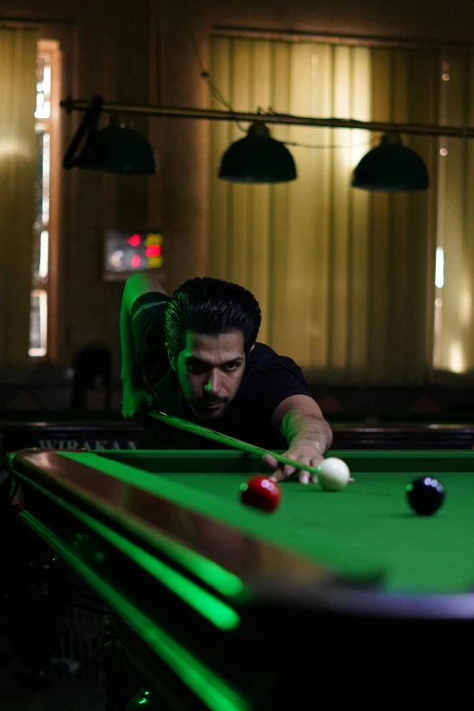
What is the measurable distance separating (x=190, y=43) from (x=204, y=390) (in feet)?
13.9

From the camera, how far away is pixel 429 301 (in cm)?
648

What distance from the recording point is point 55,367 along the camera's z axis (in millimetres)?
6000

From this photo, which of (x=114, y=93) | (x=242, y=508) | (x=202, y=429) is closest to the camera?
(x=242, y=508)

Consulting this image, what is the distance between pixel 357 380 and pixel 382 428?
2327mm

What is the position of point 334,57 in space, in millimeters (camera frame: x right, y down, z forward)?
(615, -1878, 6277)

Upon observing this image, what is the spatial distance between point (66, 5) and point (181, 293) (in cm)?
411

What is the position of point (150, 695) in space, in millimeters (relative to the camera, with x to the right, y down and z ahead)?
(-126, 495, 1451)

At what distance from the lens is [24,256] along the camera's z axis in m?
5.91

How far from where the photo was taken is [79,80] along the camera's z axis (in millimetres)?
6023

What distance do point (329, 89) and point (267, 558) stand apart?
5726 mm

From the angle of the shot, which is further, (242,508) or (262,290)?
(262,290)

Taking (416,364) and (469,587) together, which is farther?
(416,364)

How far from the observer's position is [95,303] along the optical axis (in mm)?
6043

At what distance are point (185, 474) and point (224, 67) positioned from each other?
4.58 m

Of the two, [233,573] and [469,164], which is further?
[469,164]

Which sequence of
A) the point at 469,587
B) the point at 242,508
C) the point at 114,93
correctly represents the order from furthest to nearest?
the point at 114,93, the point at 242,508, the point at 469,587

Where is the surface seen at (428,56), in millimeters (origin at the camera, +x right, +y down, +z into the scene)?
(1233, -1927, 6422)

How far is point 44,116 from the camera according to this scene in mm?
6133

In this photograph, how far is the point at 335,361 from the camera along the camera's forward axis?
20.6ft

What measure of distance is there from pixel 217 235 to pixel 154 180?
0.51m

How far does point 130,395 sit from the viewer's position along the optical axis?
2.95 m

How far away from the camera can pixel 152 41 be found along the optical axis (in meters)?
6.10
